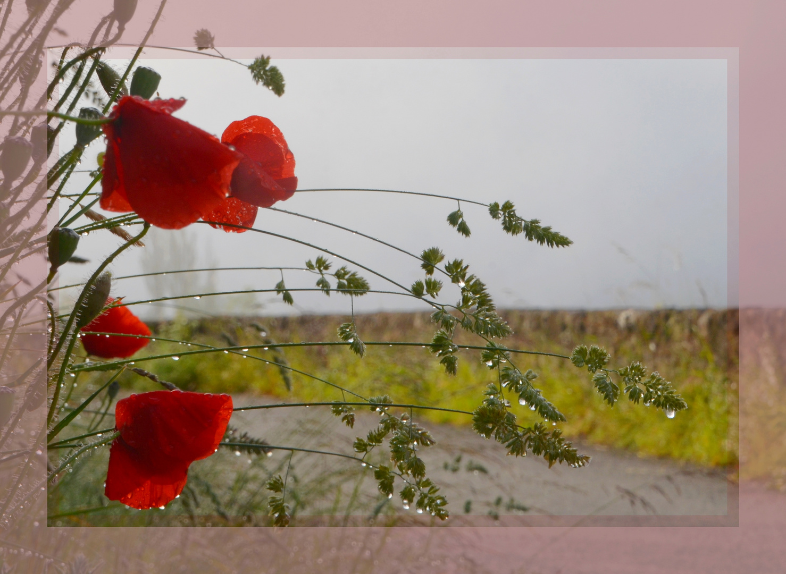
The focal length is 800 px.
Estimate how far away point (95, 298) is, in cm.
28.4
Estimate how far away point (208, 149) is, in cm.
27.2
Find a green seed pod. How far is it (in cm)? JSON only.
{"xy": [94, 300], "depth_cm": 28.4}
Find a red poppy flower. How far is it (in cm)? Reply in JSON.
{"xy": [162, 165], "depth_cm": 27.4}
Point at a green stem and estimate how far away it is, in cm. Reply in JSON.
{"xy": [345, 403], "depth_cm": 36.1}
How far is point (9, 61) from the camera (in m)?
0.301
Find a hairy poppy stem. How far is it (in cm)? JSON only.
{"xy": [73, 319], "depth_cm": 29.1}
